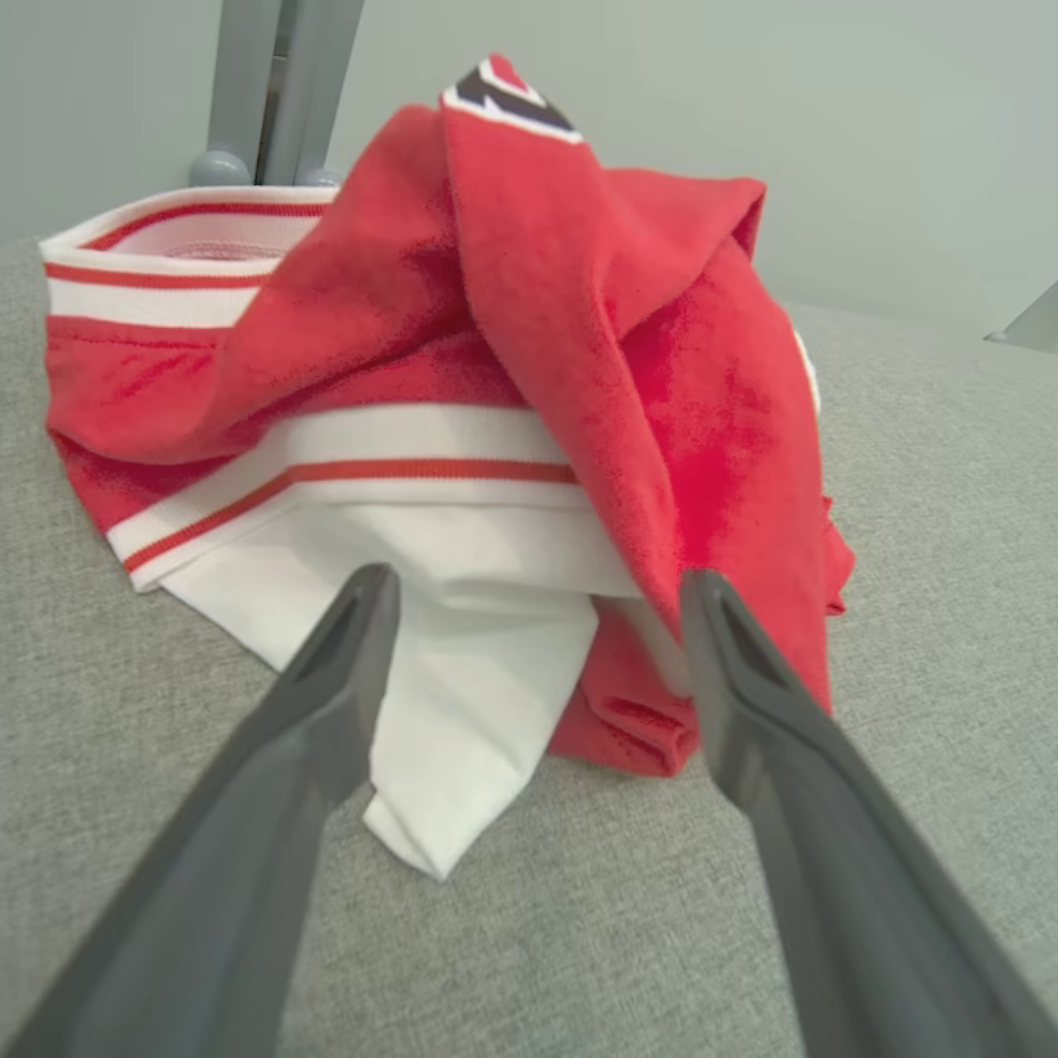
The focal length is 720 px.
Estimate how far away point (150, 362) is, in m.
0.160
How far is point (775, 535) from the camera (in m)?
0.121
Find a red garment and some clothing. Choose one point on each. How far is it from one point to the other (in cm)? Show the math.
Red garment: pixel (507, 276), depth ≈ 10.4 cm
Clothing: pixel (448, 376), depth ≈ 12.6 cm
Difference across the image ≈ 1.4 cm
Depth difference = 12.6 - 10.4 = 2.2 cm
Distance = √(difference across the image² + depth difference²) = √(1.4² + 2.2²) = 2.6 cm
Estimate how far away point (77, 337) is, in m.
0.163
